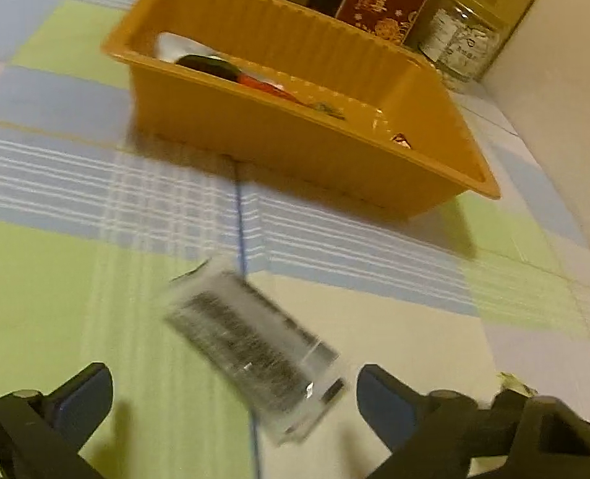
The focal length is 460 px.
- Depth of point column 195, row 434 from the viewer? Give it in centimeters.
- It's about 17 cm away.
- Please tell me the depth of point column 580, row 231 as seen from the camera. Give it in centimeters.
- Depth: 53 cm.
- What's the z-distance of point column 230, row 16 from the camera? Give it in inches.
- 15 in or so.
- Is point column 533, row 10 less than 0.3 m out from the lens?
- no
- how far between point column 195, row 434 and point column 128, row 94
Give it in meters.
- That's roughly 0.24 m.
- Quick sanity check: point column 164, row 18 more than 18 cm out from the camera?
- yes
